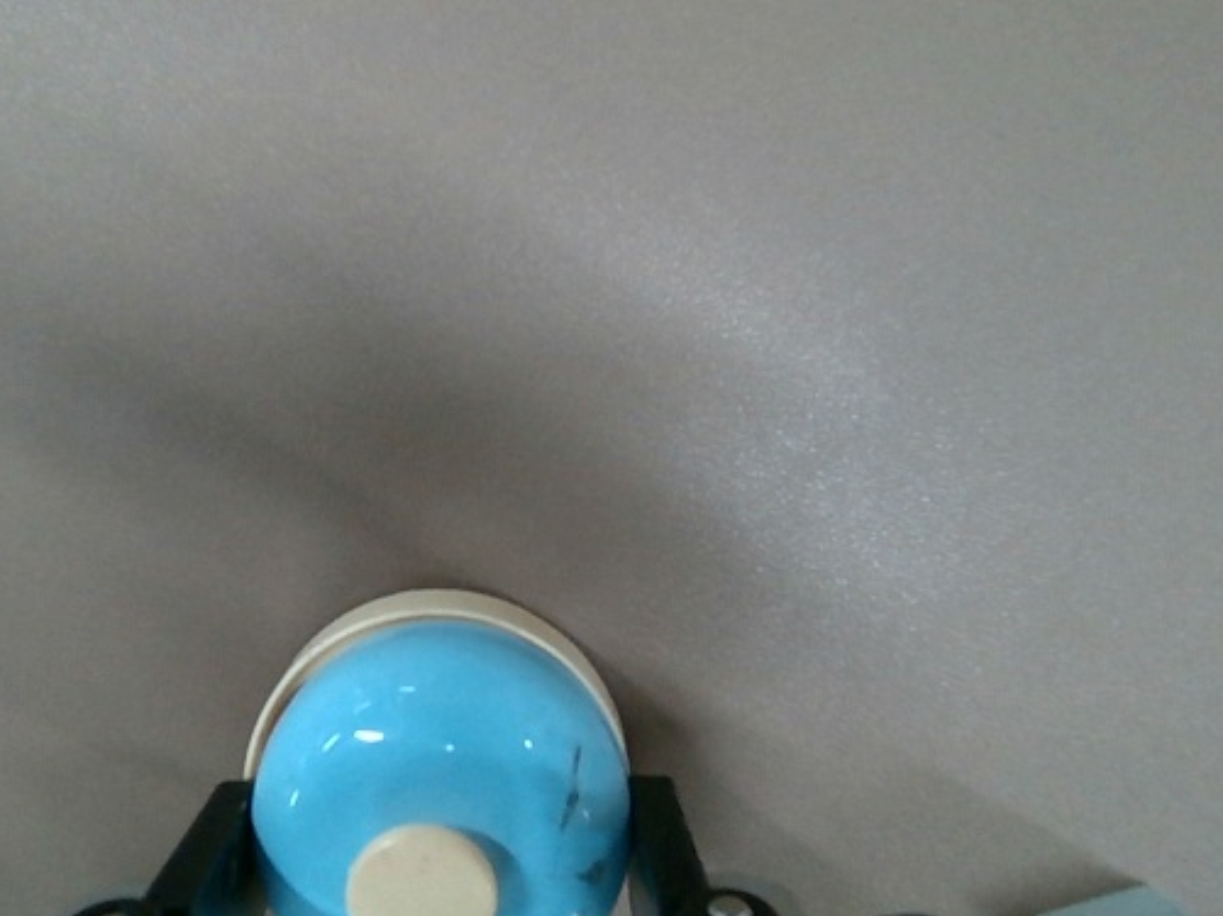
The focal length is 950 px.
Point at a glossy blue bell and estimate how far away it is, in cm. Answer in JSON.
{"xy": [443, 829], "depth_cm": 12.0}
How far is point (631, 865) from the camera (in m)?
0.143
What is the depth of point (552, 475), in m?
0.162
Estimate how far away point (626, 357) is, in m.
0.159
